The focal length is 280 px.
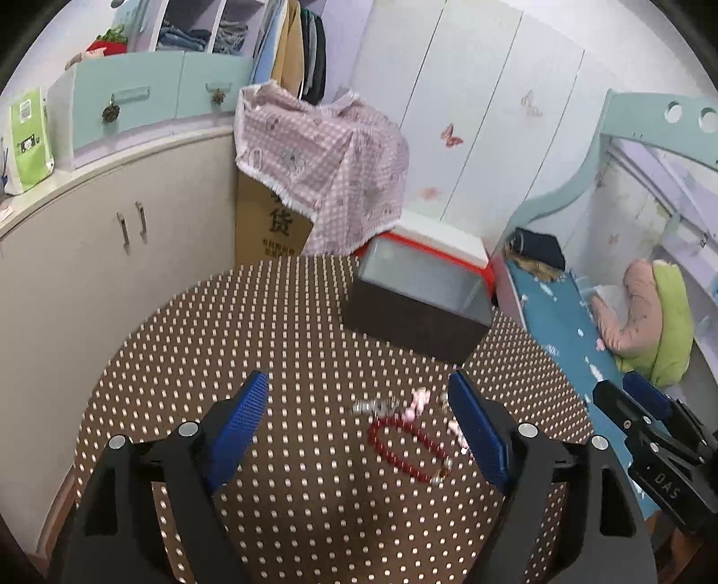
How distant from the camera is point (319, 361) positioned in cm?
25.8

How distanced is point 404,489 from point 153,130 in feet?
3.317

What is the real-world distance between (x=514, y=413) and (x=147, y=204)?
0.926 metres

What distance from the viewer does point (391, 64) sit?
1081 mm

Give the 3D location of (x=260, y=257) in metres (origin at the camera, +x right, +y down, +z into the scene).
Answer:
(-0.429, -0.187, 1.137)

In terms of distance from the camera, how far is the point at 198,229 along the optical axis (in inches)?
33.87

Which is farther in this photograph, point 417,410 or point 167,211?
point 167,211

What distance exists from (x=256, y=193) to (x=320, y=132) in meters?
0.364

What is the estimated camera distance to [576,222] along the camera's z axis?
126.8 cm

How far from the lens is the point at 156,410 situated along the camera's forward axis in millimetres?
171

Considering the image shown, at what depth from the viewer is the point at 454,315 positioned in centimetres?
25.2

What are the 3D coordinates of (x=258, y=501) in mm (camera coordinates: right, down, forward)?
(-71, 140, 148)

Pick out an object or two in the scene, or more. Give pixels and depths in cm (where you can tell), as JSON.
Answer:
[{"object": "round polka-dot table", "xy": [292, 341], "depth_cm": 26.7}, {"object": "pink checked cloth", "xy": [323, 165], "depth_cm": 77.7}, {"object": "grey metal box", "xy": [419, 294], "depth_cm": 25.6}, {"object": "red bead bracelet", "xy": [406, 447]}]

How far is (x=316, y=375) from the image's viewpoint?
245mm

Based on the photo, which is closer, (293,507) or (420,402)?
(293,507)

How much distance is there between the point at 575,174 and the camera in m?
1.110

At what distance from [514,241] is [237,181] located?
1.376 m

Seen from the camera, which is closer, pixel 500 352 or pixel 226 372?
pixel 226 372
